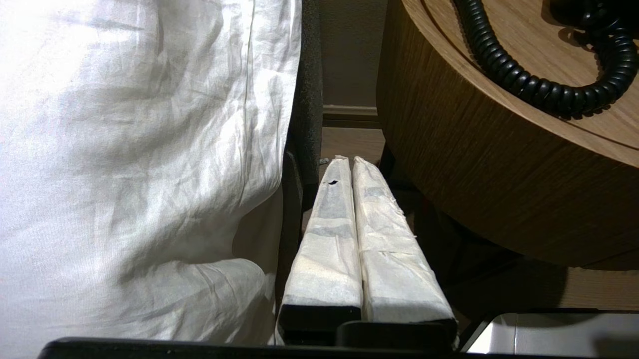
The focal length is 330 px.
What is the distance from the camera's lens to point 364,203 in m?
0.10

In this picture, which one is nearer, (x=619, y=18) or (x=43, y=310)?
(x=43, y=310)

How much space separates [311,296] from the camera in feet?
0.25

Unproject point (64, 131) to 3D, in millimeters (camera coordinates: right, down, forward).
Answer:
(-113, -23, 140)

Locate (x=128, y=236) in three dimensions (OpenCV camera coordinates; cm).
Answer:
(-9.1, 2.4, 15.1)

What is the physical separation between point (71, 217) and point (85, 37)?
84 millimetres

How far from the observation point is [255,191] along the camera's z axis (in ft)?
0.73

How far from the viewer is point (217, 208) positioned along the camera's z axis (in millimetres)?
195

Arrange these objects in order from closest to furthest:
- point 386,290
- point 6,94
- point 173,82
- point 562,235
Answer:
point 386,290, point 6,94, point 173,82, point 562,235

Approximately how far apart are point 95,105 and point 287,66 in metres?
0.13

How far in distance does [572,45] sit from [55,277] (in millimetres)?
343

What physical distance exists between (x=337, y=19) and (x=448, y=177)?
0.52m

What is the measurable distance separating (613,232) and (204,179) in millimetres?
291

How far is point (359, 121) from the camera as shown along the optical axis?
1.02m

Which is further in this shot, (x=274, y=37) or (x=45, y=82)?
(x=274, y=37)

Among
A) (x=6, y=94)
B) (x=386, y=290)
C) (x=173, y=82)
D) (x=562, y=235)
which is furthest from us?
(x=562, y=235)

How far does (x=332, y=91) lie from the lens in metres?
0.92

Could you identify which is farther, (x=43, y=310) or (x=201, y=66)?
(x=201, y=66)

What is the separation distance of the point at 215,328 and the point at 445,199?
24.5 centimetres

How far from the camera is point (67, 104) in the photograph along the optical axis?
5.60 inches

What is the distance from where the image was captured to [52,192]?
0.14 m

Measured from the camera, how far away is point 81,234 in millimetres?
140

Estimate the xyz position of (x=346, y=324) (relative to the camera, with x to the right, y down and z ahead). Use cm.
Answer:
(0.5, 2.8, 6.6)
